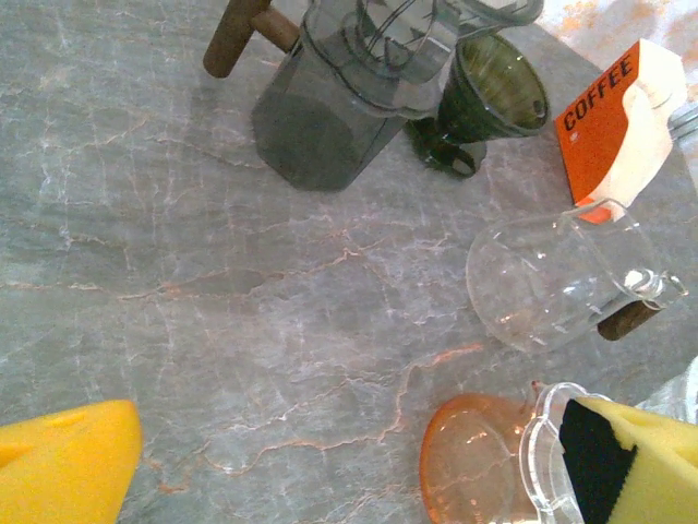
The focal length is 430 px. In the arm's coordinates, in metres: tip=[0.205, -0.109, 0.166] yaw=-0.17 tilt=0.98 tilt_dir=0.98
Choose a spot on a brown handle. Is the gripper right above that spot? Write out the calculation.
Brown handle: pixel (634, 313)
Spot straight below the gripper: (193, 439)
Gap right in the picture: about 0.322 m
Gap up in the picture: about 0.095 m
Picture right, in the arm's axes = (cos(yaw), sin(yaw)) = (cos(-0.17), sin(-0.17)) = (0.986, -0.169)
Picture up, in the arm's axes = (-sin(yaw), cos(yaw)) = (0.169, 0.986)
Move = gap right * picture right + gap up * picture up = 0.322 * (0.986, -0.169) + 0.095 * (0.169, 0.986) = (0.334, 0.039) m
Target = tip + move = (0.205, -0.109) + (0.334, 0.039) = (0.539, -0.070) m
Distance to move = sqrt(0.334^2 + 0.039^2) = 0.336 m
Lined up (within 0.02 m)? 0.336 >= 0.02, so no
